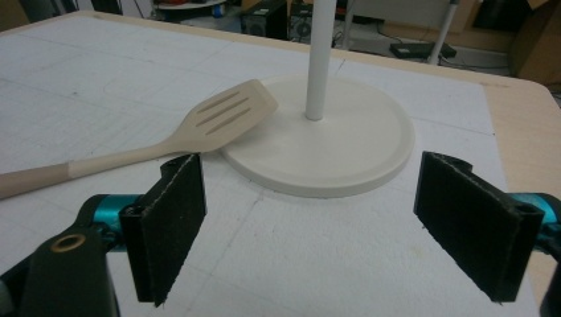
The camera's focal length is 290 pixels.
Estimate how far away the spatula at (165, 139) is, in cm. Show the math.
Actual size ≈ 22.1 cm
Endpoints: (35, 189), (274, 99)
Size in the image = sqrt((274 - 35)^2 + (189 - 99)^2) = 255 px
Distance from the camera = focal length * actual size / size in the image = 290 * 22.1 / 255 = 25.1 cm
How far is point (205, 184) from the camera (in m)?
0.250
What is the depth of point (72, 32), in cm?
54.4
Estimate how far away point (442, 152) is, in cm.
28.4
